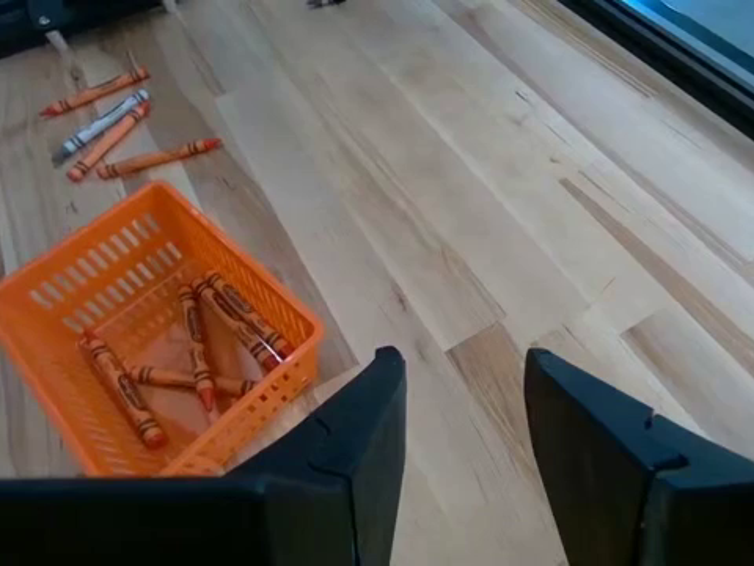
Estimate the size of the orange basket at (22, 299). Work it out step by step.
Actual size ≈ 15.1 cm
Opposite edges: (85, 227), (240, 452)
Apparent size = sqrt((240 - 85)^2 + (452 - 227)^2) = 273 px
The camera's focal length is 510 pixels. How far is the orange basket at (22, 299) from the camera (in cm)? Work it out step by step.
Distance from the camera = focal length * actual size / apparent size = 510 * 15.1 / 273 = 28.2 cm
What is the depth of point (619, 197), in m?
0.343
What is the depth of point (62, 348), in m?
0.286
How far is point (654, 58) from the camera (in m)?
0.410
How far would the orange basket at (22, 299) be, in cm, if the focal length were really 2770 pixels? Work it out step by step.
Distance from the camera = focal length * actual size / apparent size = 2770 * 15.1 / 273 = 153.2 cm
